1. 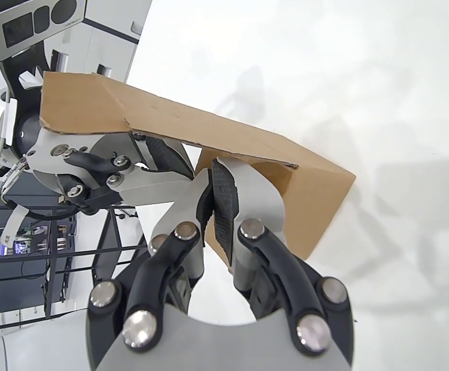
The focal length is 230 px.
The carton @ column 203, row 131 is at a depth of 12 cm.
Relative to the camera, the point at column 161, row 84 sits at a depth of 43 cm.
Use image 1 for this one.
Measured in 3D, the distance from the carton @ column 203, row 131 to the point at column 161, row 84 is 37 cm.
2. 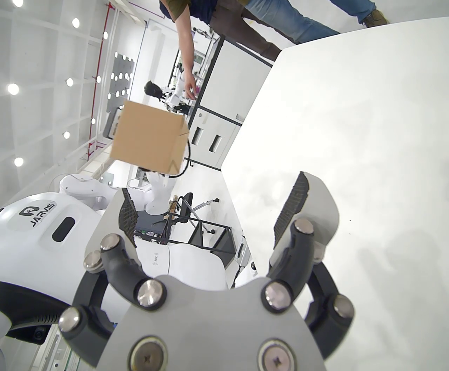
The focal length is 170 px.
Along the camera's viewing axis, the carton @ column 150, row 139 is 22 cm out.
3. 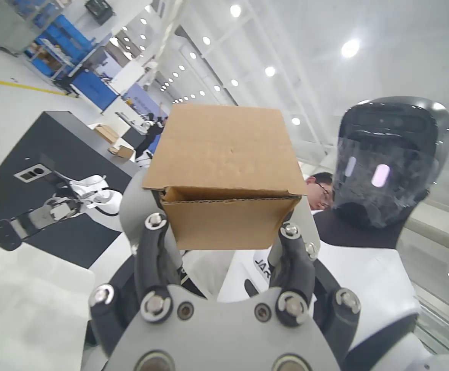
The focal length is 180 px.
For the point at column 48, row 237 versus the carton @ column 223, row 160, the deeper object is the point at column 48, row 237.
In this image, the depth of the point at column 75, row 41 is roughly 444 cm.
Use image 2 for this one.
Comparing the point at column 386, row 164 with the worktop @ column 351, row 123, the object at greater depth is the worktop @ column 351, row 123.
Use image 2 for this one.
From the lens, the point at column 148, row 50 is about 535 cm away.
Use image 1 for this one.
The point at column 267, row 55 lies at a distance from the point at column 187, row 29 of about 21 cm.
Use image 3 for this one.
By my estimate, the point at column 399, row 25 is 347 cm from the camera.
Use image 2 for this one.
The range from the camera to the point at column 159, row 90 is 205 cm.
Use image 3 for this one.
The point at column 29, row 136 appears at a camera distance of 83 cm.
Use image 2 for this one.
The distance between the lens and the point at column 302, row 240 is 7 cm.
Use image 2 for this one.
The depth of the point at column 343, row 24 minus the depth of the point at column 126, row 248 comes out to 114 cm.
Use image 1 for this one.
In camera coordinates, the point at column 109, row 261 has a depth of 149 cm.
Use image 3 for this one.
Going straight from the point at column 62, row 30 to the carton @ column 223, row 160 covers 712 cm.
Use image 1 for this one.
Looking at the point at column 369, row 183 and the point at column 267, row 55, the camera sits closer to the point at column 369, row 183.
